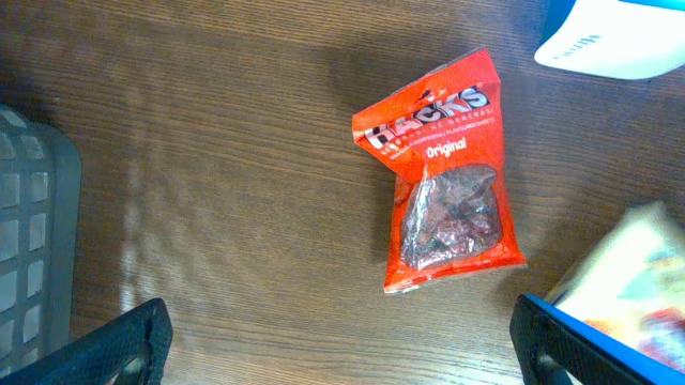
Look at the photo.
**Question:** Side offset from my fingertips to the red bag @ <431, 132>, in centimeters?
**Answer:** Right 5.7 cm

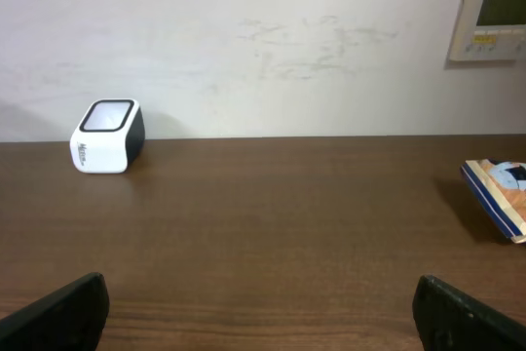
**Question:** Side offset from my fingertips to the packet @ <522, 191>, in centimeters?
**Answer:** Right 29.1 cm

